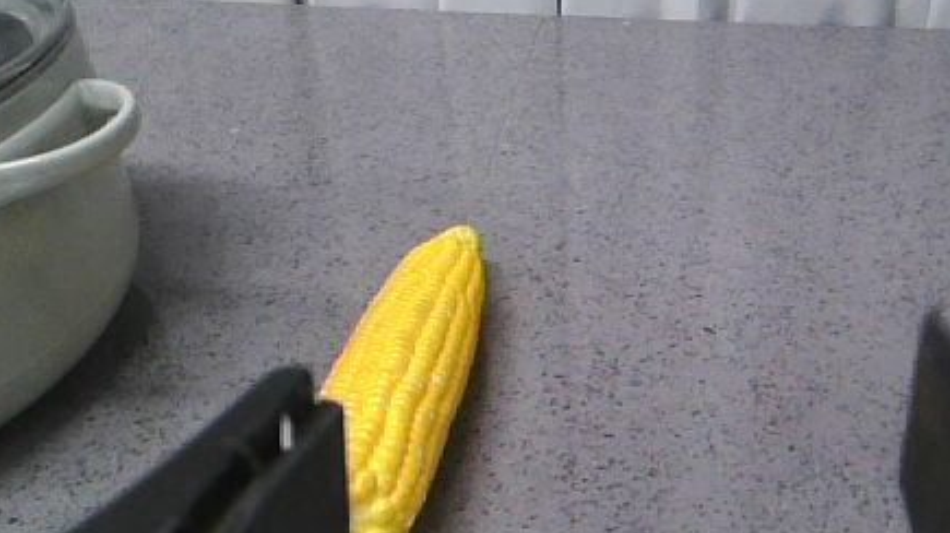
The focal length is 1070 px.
Suppose a robot must pull the pot at pixel (20,204), not push it, so it lines up with the image centre. Which side of the pot at pixel (20,204) should the gripper hold, right or left? right
If the wrist camera were remounted upside down, on which side of the corn would the gripper show up in its photos, left or right? left
To close the horizontal gap between the corn and the gripper by moving only the corn, should it be shifted left or right? right
